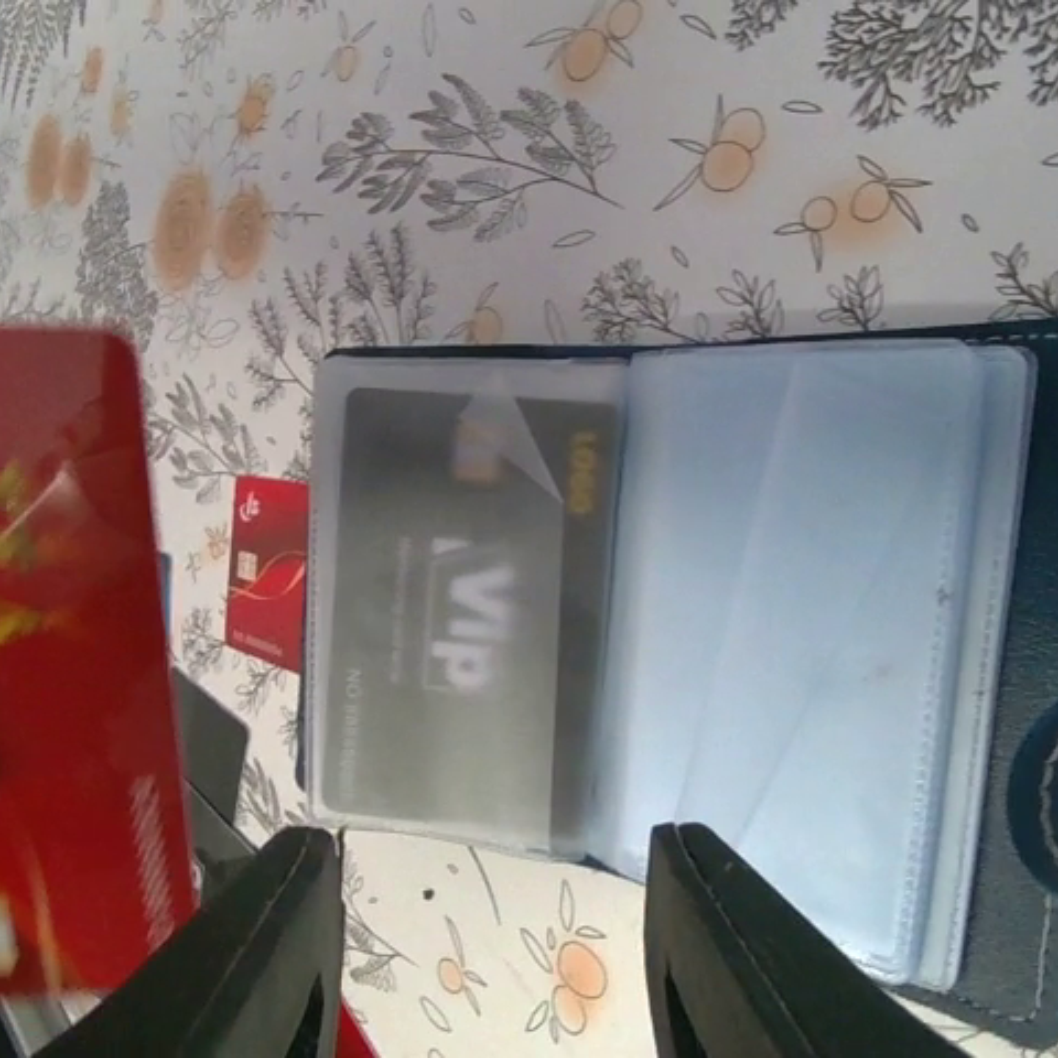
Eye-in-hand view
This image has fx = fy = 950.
**Question:** Counting sideways only, which of the red VIP credit card near (265, 616) or the black card near (472, 512) sits farther from the right side of the frame?
**Answer:** The red VIP credit card.

**Question:** Dragging both straight at the camera, does the black card near (472, 512) reach it after the red VIP credit card near (265, 616)?
**Answer:** No.

**Question:** A horizontal scan of the image sees the black card near (472, 512) before the red VIP credit card near (265, 616). At which edge, left or right, does the scan finish?
**Answer:** Left.

**Question:** Which would a lidar pulse from the camera bounce back from later: the black card near (472, 512) or the red VIP credit card near (265, 616)?
**Answer:** The red VIP credit card.

